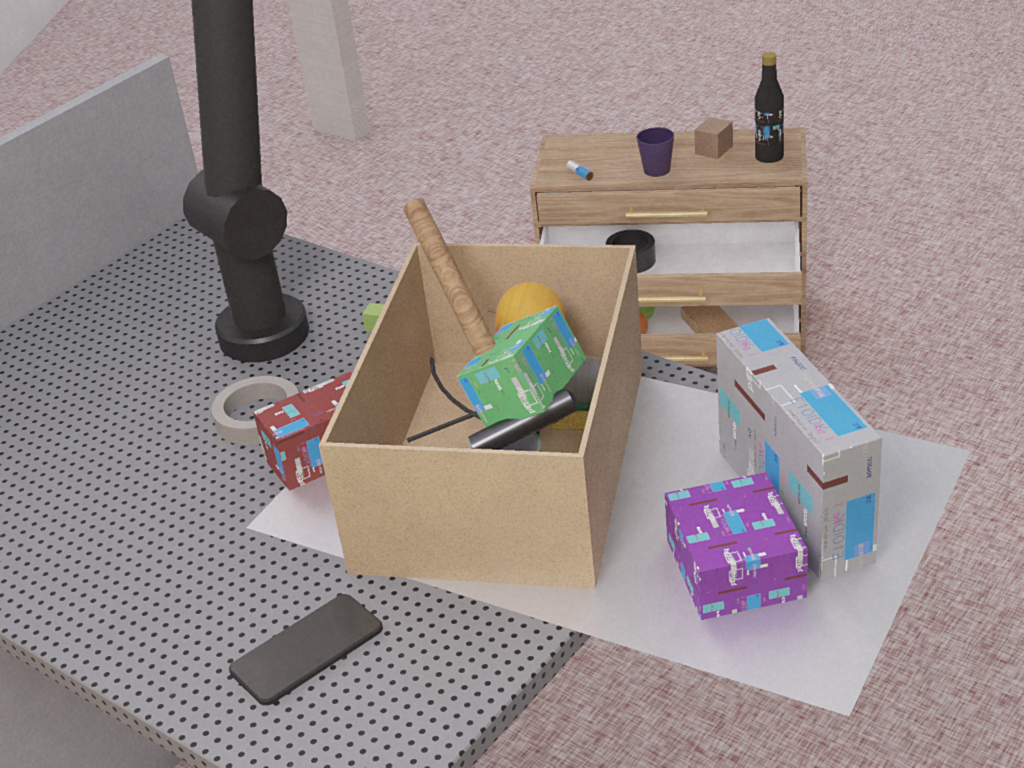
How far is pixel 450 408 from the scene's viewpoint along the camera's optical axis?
1782 millimetres

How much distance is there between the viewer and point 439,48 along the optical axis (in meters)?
4.939

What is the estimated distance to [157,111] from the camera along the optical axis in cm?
214.3

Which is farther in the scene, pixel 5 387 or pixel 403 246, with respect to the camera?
pixel 403 246

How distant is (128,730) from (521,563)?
1207mm

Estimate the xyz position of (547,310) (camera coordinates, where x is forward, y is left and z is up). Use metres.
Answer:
(1.578, -0.037, 0.076)

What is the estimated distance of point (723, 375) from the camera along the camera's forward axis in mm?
1592

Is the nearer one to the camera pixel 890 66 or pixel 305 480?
pixel 305 480

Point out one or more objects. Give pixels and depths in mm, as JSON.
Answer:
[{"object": "phone", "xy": [305, 649], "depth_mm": 1479}]

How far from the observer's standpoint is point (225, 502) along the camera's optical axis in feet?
5.538

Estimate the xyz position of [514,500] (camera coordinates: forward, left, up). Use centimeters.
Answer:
(146.7, -0.2, -11.3)

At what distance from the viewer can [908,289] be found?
3537 mm

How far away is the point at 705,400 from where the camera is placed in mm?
1750

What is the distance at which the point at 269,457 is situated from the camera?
5.623 ft

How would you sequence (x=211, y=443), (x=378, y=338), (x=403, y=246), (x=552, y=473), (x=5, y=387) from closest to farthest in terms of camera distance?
(x=552, y=473), (x=378, y=338), (x=211, y=443), (x=5, y=387), (x=403, y=246)

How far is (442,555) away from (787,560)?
34.3 centimetres

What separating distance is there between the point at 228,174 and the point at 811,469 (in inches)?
30.66

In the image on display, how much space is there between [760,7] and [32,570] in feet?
12.617
